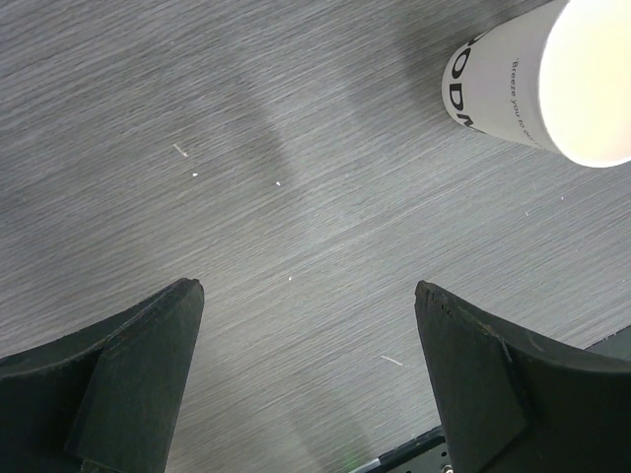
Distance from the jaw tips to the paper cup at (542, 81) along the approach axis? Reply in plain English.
Projected onto the approach axis, the distance from the fingertips to the paper cup at (542, 81) comes to 79 millimetres.
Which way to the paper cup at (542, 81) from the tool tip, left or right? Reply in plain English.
The side of the gripper that the paper cup at (542, 81) is on is the right.
